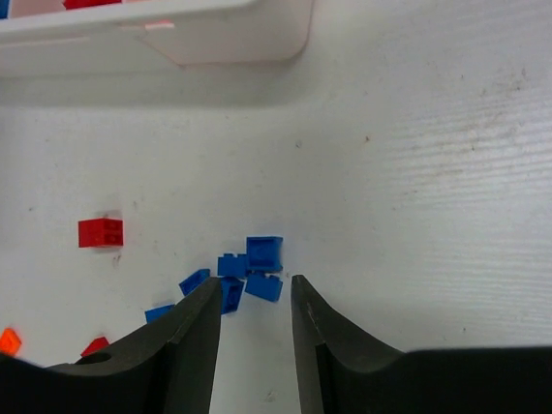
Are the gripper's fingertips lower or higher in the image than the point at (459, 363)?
higher
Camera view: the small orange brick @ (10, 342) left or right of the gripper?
left
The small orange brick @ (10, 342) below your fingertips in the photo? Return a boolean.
true
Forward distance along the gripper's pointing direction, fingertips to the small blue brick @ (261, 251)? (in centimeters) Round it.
3
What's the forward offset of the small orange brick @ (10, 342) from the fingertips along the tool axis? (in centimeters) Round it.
3
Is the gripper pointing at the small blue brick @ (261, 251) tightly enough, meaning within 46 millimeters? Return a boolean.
true
